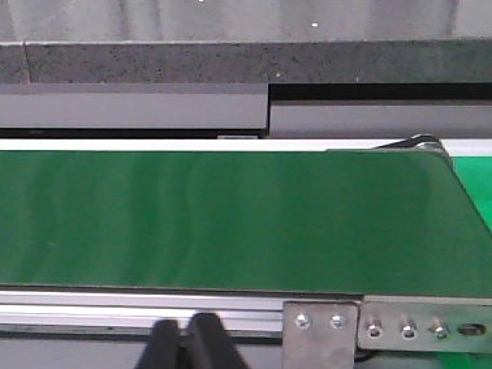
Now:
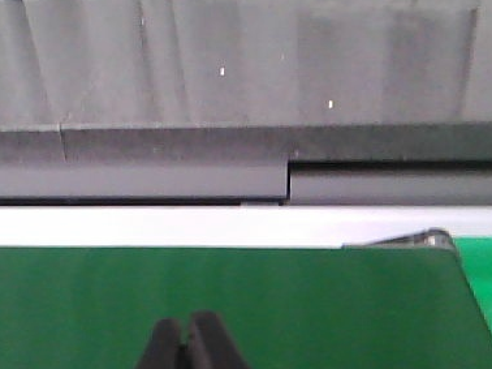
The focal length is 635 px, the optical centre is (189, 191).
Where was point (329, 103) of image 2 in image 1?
[313, 25]
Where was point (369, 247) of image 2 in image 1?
[354, 151]
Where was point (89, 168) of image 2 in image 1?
[56, 92]
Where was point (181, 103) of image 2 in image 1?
[156, 25]
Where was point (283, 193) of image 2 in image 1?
[262, 125]
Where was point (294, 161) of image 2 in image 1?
[275, 84]
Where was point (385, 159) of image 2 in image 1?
[372, 81]
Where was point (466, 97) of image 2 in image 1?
[456, 20]
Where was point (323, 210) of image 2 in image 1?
[305, 139]
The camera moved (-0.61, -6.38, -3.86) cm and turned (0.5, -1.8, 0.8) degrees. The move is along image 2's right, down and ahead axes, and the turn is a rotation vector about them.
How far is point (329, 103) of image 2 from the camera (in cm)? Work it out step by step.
Same point in image 1: (313, 25)
Lens distortion: small
Without the rotation = (313, 25) rotated by (-0.5, 1.8, -0.8) degrees = (331, 28)
Shift in y = 28 - 103 = -75 px
Pixels from centre = 28 - 191 = -163 px
Depth = (focal length × move down - pixels from centre × move ahead) / shift = (635 × (-6.38) - (-163) × (-3.86)) / (-75) = (-4051.3 - 629.18) / (-75) = -4680.48 / (-75) = 62.4 cm
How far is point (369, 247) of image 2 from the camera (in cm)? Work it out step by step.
Same point in image 1: (354, 151)
Lens distortion: small
Without the rotation = (354, 151) rotated by (-0.5, 1.8, -0.8) degrees = (375, 154)
Shift in y = 154 - 247 = -93 px
Pixels from centre = 154 - 191 = -37 px
Depth = (focal length × move down - pixels from centre × move ahead) / shift = (635 × (-6.38) - (-37) × (-3.86)) / (-93) = (-4051.3 - 142.82) / (-93) = -4194.12 / (-93) = 45.1 cm
